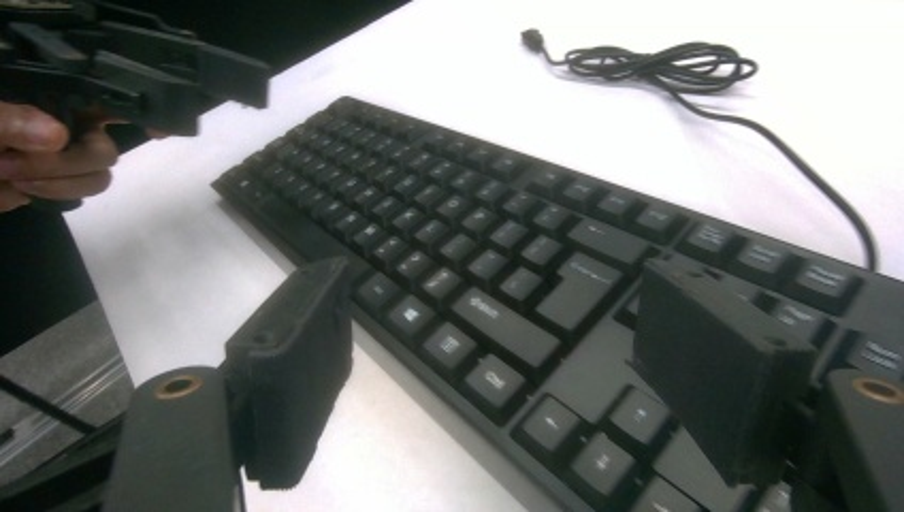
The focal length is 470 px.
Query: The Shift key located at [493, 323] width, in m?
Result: 0.016 meters
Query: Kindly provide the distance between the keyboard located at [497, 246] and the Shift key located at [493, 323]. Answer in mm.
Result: 42 millimeters
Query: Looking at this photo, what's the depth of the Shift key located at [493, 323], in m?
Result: 0.178 meters
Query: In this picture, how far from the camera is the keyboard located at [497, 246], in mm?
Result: 207 millimeters
